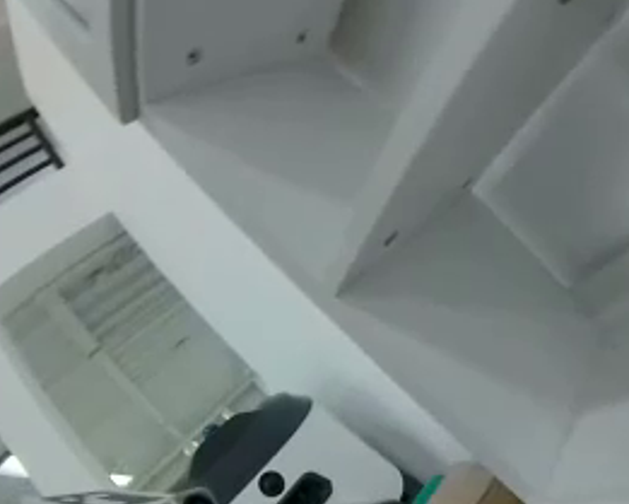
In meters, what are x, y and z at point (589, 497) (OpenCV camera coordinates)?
(0.194, 0.176, 0.173)

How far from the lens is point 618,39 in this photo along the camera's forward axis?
0.774ft

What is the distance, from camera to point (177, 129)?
33.5 centimetres

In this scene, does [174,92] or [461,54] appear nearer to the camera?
[461,54]

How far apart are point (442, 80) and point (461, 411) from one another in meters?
0.225

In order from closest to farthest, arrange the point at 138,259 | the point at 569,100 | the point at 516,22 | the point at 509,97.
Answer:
the point at 516,22
the point at 509,97
the point at 569,100
the point at 138,259

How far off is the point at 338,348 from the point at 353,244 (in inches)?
25.56

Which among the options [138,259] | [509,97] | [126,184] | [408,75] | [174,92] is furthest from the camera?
[138,259]

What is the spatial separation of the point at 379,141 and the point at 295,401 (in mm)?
665

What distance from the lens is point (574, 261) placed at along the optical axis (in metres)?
0.345

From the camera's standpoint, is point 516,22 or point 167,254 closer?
point 516,22

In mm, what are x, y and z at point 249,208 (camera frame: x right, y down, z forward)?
(-52, -35, 304)

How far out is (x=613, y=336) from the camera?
0.990ft

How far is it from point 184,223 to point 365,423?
797 millimetres

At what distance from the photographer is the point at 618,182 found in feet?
0.924

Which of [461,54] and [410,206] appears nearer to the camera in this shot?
[461,54]

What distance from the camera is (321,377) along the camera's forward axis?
101.9cm

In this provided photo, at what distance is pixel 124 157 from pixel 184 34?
106.6 centimetres

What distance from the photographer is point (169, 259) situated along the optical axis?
1.490m

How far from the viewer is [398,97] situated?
0.434 meters

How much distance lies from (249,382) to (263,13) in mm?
4678

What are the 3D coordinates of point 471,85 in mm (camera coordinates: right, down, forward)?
(60, -71, 140)

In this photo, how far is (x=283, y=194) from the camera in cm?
32.0
